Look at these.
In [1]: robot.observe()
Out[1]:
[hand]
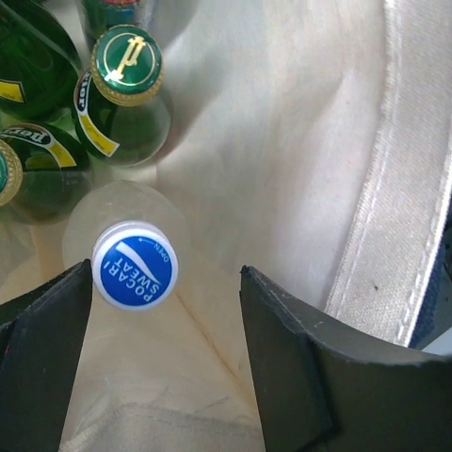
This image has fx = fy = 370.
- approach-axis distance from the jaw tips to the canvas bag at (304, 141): 45 mm
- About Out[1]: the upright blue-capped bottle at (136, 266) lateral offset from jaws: left: 9 mm
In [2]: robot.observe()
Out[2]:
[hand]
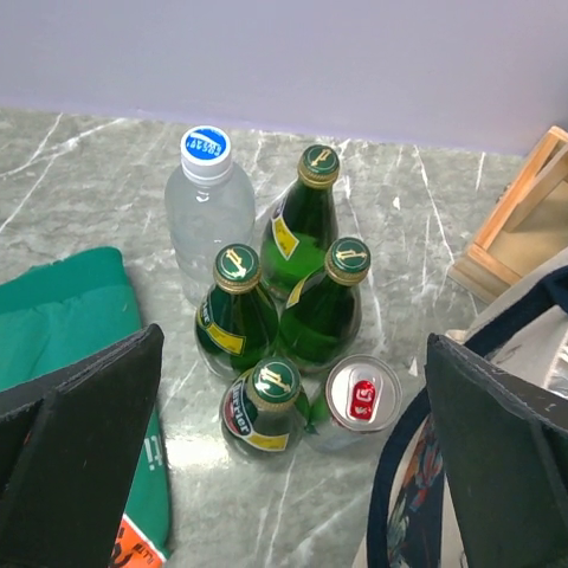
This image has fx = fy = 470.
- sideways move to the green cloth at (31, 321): left: 220 mm
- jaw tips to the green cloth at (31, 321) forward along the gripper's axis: 128 mm
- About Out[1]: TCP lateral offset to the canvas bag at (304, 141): right: 57 mm
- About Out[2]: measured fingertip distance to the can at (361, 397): 168 mm
